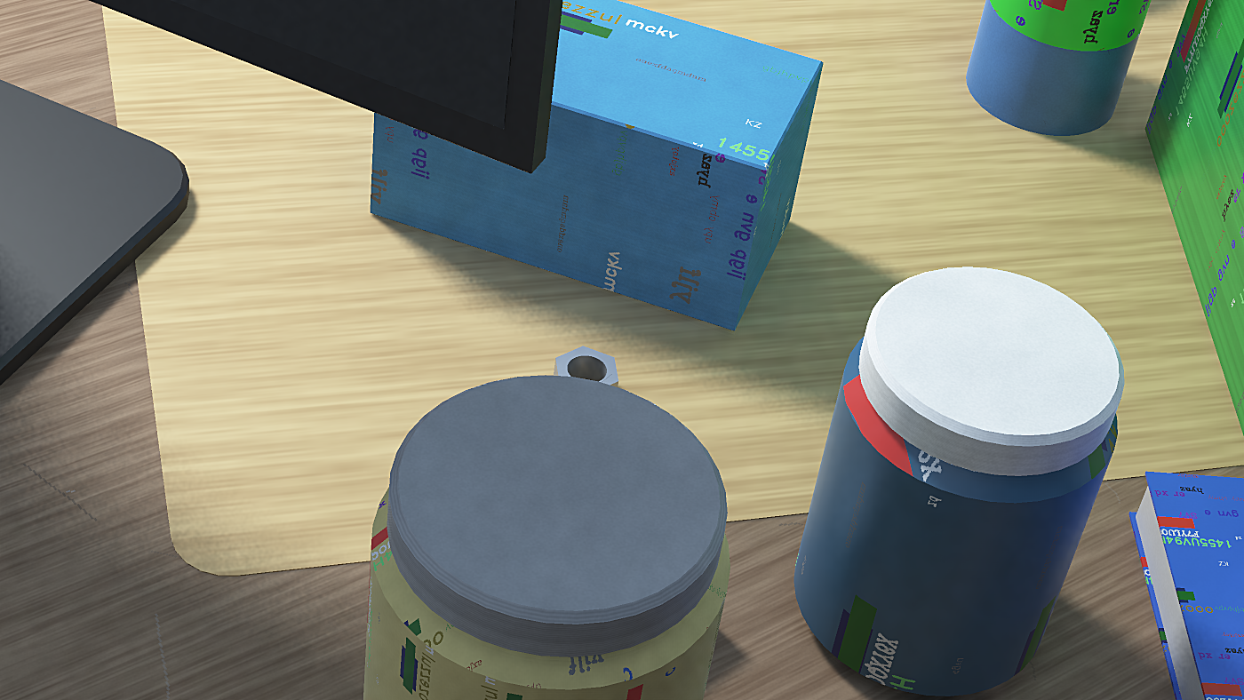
**what is the distance from camera to pixel <1090, 307> minus the distance to the jar at <546, 551>
[A] 291.3 cm
[B] 62.8 cm
[C] 29.2 cm
[D] 135.3 cm**
[C]

**How far from the camera would you say the box at <629, 163> is?
[A] 106.3 cm
[B] 70.2 cm**
[B]

**In this picture, how far from the camera is pixel <810, 694>?
[A] 62.2 cm
[B] 34.9 cm**
[A]

**How far is pixel <124, 205> from where the picture was taken?
[A] 72.9 cm
[B] 36.8 cm**
[A]

**Report the depth value at pixel <653, 31>.
[A] 284.4 cm
[B] 73.3 cm
[C] 144.4 cm**
[B]

